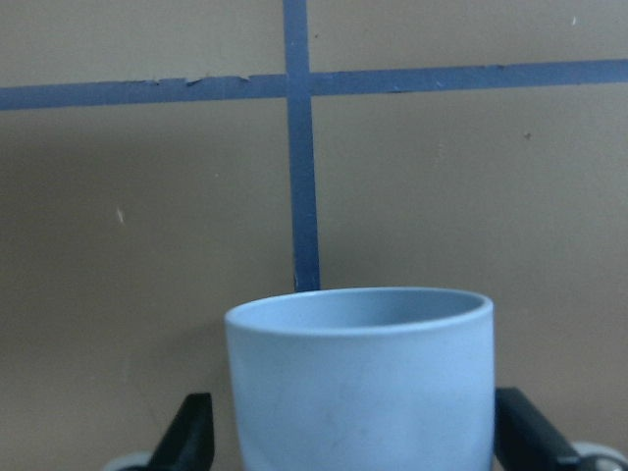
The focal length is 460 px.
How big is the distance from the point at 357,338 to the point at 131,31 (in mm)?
157

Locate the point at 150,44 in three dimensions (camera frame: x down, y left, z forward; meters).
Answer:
(-0.080, 0.068, 0.188)

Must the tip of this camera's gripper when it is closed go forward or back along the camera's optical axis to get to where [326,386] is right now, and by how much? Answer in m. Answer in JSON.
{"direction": "back", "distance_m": 0.038}

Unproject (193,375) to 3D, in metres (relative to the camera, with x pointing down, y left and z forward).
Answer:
(0.053, 0.047, 0.176)

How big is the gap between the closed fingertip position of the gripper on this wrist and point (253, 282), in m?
0.057

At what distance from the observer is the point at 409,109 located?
0.185 metres

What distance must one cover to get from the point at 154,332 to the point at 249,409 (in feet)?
0.192

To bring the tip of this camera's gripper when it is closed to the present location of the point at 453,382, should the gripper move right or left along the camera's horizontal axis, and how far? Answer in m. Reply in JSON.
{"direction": "right", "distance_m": 0.028}

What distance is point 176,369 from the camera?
0.579ft

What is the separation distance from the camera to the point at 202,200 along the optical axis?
0.598ft

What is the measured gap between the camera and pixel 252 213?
18.2cm

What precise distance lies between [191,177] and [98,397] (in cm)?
9.3

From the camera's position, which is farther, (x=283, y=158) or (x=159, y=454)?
(x=283, y=158)

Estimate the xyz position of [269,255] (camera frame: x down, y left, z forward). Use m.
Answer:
(0.007, 0.018, 0.180)

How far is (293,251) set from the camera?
7.10 inches

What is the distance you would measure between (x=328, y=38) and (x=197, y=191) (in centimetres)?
8.3

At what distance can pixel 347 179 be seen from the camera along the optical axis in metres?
0.183

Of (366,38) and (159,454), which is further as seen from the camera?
(366,38)

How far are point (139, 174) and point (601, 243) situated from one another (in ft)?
0.611

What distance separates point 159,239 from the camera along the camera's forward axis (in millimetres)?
181

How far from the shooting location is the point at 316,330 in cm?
12.6

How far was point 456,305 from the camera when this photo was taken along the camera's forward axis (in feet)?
0.562

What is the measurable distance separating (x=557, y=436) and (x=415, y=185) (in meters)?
0.100

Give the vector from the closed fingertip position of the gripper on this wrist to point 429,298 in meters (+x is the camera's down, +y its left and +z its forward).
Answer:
(-0.035, -0.031, 0.011)
